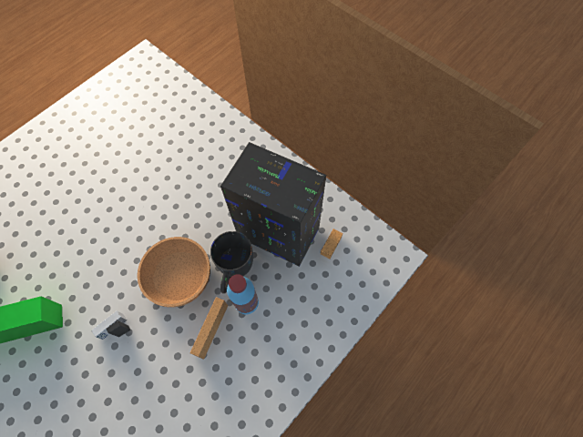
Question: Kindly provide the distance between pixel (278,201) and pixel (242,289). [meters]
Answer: roughly 0.162 m

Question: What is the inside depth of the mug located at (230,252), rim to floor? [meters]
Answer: roughly 0.072 m

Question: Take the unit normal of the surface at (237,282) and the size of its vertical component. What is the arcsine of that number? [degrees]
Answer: roughly 90°

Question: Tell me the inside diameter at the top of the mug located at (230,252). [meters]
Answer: roughly 0.078 m

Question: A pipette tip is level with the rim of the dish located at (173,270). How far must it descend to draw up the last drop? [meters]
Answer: roughly 0.038 m

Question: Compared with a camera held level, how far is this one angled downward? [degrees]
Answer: roughly 66°

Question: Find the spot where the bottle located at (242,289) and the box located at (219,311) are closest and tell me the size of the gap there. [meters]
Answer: roughly 0.013 m

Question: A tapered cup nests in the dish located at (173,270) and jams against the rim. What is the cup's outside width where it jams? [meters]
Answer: roughly 0.136 m

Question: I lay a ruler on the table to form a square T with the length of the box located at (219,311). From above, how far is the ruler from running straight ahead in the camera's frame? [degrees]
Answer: roughly 69°

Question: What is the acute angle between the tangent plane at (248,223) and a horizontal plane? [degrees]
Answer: roughly 90°

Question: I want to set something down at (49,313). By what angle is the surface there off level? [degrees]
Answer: roughly 90°

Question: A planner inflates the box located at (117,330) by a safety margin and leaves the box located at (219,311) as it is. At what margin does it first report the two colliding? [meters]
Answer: roughly 0.142 m

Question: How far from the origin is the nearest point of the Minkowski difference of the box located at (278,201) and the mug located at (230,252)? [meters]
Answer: roughly 0.010 m

